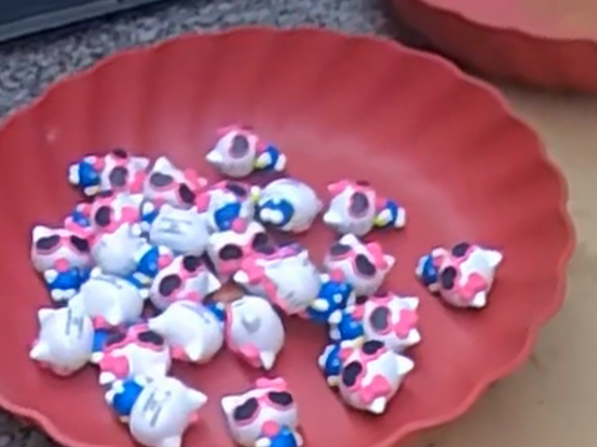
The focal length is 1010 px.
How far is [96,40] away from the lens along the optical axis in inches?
23.23

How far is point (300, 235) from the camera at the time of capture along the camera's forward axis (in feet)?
1.455

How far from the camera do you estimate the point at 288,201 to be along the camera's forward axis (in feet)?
1.433

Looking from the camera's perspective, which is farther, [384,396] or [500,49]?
[500,49]

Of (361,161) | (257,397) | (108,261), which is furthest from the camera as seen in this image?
(361,161)

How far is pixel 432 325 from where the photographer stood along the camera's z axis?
1.335 ft

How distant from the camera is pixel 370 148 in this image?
19.25 inches

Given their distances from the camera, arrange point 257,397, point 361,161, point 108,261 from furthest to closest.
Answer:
point 361,161 → point 108,261 → point 257,397

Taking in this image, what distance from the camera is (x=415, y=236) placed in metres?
0.447

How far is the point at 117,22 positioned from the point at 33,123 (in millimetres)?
157

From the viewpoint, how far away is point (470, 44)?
49.5 centimetres

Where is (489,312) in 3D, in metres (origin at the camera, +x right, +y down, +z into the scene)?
(0.077, 0.036, 0.405)

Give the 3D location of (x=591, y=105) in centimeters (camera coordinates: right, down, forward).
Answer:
(14.9, -6.0, 50.8)

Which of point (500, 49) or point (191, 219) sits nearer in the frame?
point (191, 219)

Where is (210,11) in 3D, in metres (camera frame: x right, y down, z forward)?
(-0.052, -0.126, 0.603)

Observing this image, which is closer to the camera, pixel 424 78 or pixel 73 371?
pixel 73 371

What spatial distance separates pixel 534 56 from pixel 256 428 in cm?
23.7

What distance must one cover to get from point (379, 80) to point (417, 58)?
22 mm

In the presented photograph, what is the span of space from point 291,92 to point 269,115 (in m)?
0.016

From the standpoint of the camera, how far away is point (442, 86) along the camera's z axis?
0.463m

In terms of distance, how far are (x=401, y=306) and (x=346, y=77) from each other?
0.138 meters

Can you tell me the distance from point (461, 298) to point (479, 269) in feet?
0.046

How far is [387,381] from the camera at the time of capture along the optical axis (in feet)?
1.231
